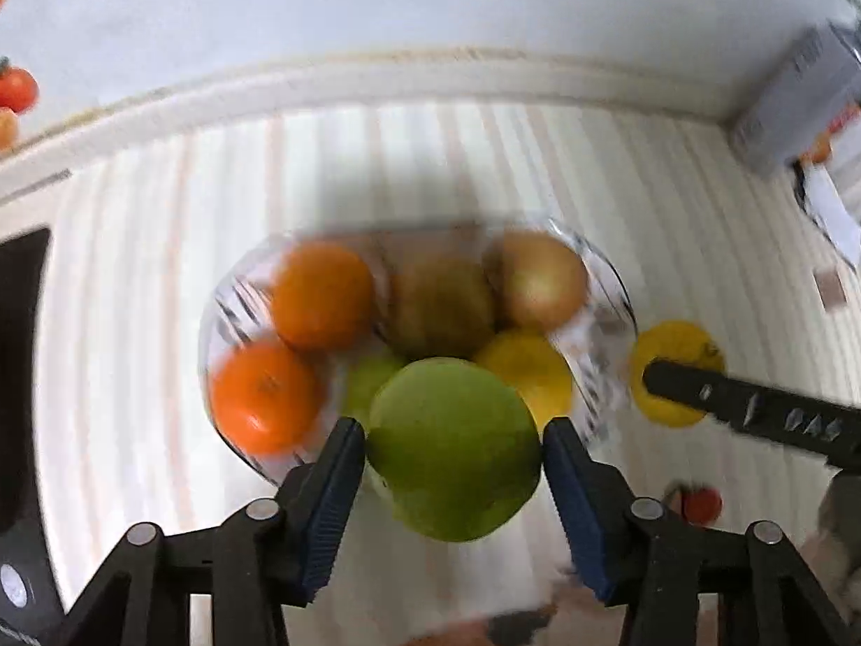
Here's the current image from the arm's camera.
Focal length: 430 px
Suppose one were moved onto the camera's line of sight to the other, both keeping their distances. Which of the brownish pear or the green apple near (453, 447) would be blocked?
The brownish pear.
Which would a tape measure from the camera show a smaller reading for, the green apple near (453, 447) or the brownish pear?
The green apple.
